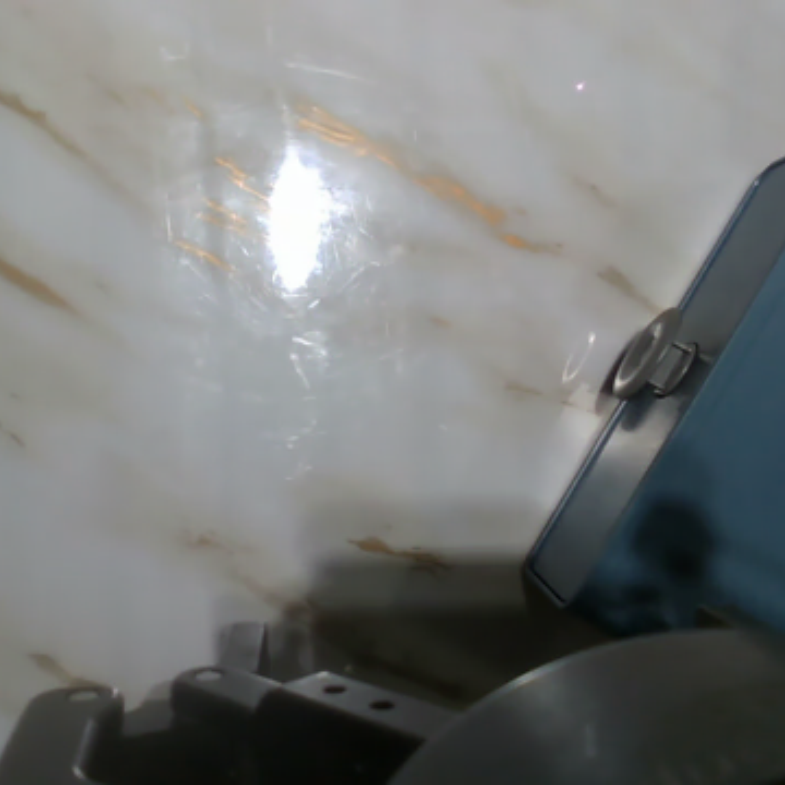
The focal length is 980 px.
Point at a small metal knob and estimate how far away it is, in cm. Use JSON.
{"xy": [655, 360], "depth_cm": 37.6}
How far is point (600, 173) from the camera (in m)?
0.425
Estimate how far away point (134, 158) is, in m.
0.426
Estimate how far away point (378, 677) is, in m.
0.431
